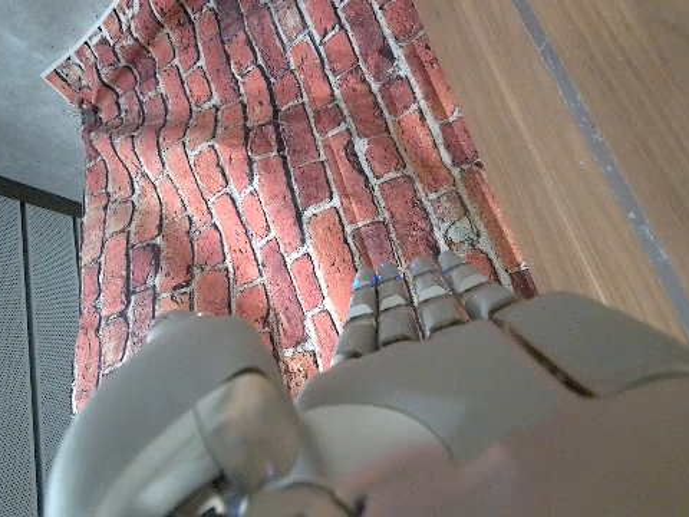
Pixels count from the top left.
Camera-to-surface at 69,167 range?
about 128.9 cm
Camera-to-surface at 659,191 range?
about 21.6 cm
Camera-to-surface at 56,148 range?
about 119.6 cm
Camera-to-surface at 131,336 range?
about 58.7 cm
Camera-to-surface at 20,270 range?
about 119.3 cm
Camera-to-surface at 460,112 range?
about 59.0 cm
